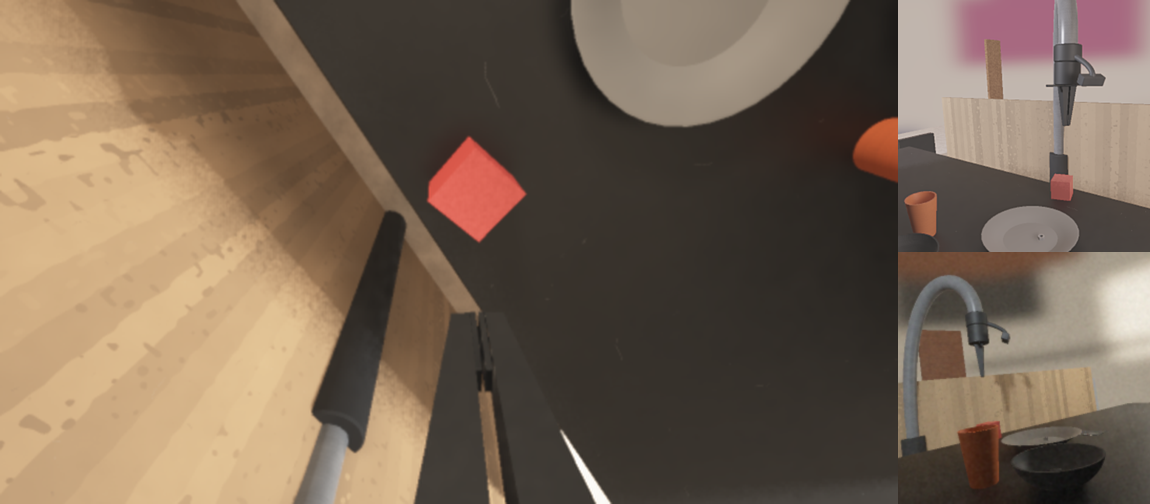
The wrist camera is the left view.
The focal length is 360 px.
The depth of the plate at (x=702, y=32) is 26.9cm.
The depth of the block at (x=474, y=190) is 27.0cm.
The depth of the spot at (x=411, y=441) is 58.0cm.
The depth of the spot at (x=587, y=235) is 35.0cm.
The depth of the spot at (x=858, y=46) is 28.2cm.
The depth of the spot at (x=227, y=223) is 44.0cm.
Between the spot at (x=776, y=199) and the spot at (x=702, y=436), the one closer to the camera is the spot at (x=776, y=199).
